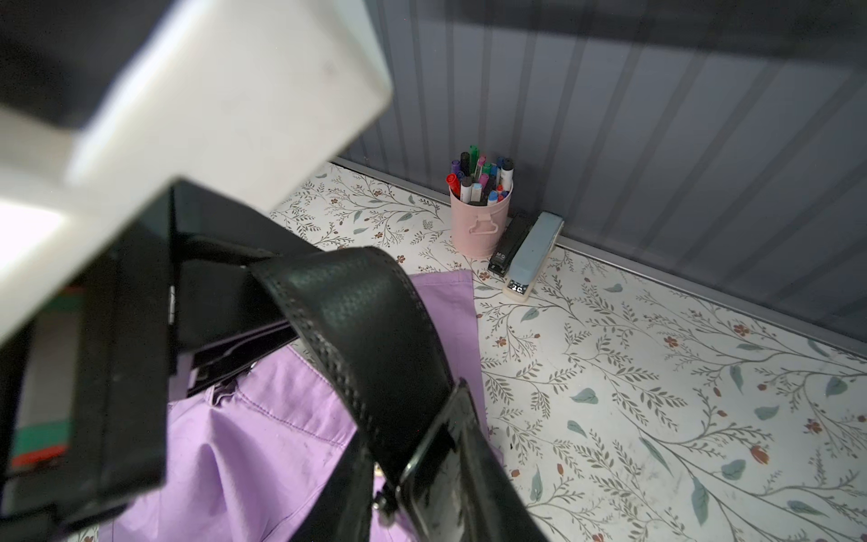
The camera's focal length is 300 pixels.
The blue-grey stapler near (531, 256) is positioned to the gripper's right.
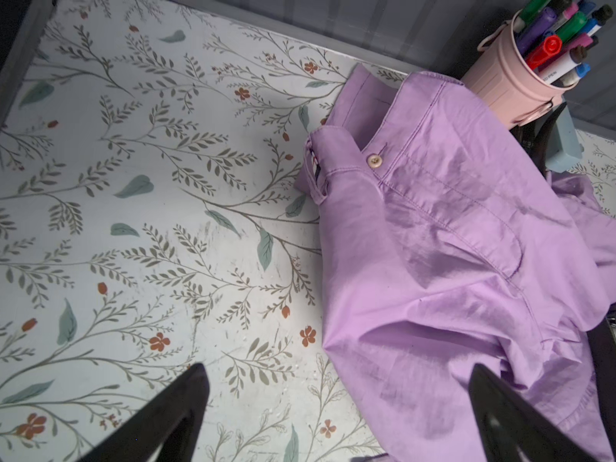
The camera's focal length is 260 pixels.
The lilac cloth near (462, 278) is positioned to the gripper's right.
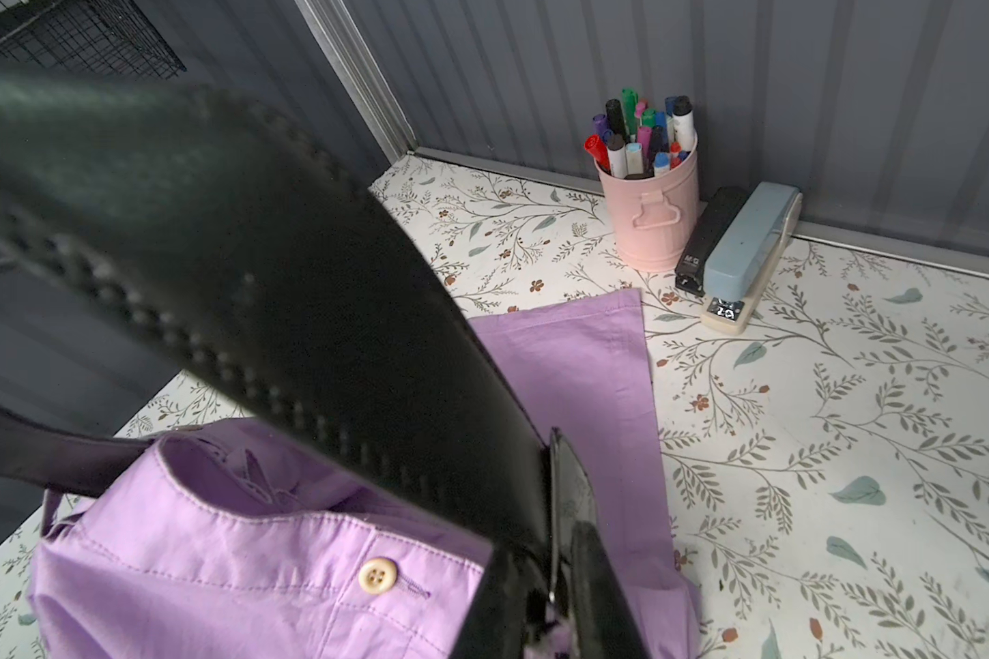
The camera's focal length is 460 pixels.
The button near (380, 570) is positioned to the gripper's left.
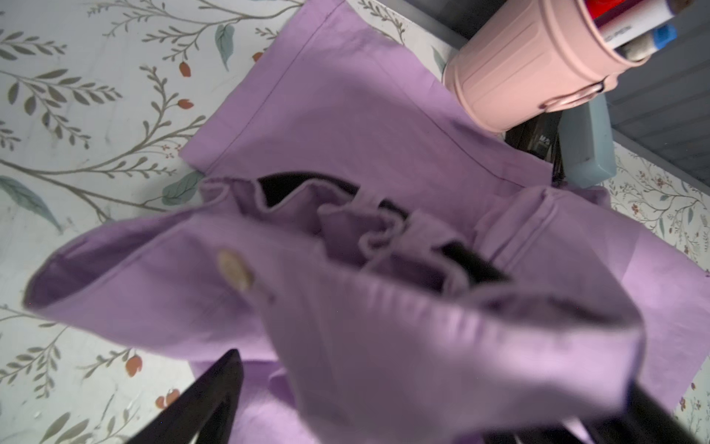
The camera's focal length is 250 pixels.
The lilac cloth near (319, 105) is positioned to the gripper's left.
